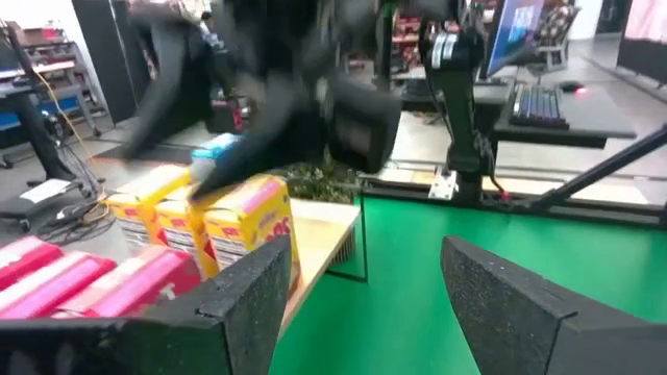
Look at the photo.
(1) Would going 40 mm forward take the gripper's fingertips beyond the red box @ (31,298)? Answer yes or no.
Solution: no
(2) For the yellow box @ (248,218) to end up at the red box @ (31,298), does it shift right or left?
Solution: left
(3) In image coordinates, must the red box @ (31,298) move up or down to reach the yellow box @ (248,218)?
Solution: up
